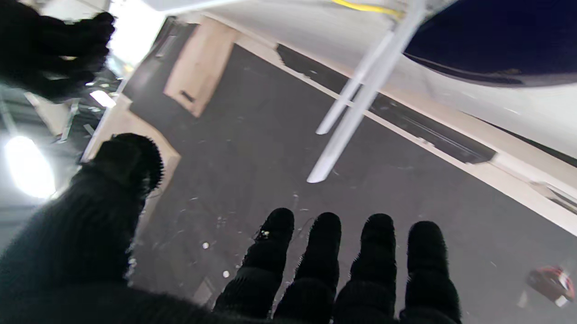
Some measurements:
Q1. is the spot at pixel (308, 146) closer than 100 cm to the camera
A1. Yep

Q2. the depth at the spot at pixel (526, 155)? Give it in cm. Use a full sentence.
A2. The spot at pixel (526, 155) sits 45.5 cm from the camera.

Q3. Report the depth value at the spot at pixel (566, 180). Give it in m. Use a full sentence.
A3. The spot at pixel (566, 180) is at a depth of 0.432 m.

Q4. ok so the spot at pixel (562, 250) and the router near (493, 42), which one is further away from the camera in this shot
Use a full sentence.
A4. Of the spot at pixel (562, 250) and the router near (493, 42), the more remote from the camera is the spot at pixel (562, 250).

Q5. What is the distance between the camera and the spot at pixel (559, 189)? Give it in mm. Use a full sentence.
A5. The distance between the lens and the spot at pixel (559, 189) is 436 mm.

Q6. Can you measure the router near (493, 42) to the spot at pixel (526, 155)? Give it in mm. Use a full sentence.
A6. The router near (493, 42) and the spot at pixel (526, 155) sit about 358 mm from each other.

